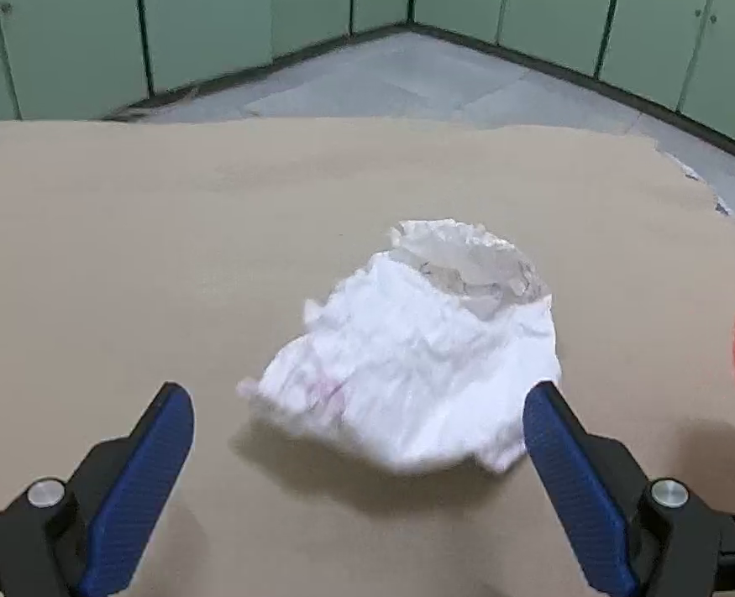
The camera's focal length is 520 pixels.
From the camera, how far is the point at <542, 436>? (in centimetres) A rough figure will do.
10 cm
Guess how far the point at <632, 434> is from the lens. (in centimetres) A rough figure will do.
16 cm
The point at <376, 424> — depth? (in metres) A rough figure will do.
0.13 m
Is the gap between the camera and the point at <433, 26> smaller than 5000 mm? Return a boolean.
true
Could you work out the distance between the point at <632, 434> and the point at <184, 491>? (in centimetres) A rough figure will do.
15 cm
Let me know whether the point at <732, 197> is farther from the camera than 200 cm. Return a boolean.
false
